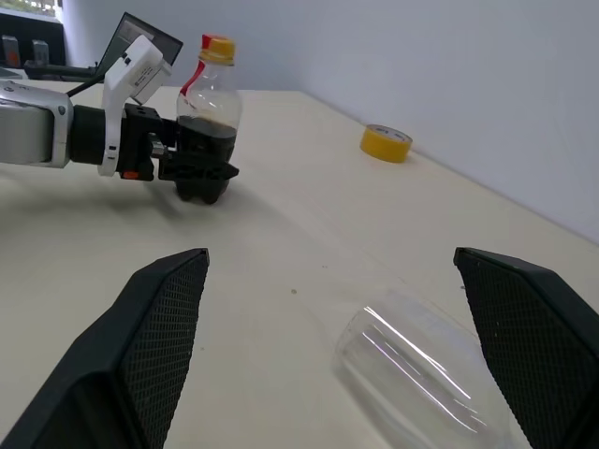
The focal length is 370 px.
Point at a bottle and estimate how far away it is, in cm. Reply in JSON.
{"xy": [209, 102], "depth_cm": 32.7}
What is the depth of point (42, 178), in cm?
35.1
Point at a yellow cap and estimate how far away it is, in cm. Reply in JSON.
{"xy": [217, 47], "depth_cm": 30.8}
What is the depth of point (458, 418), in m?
0.242
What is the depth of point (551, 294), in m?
0.070
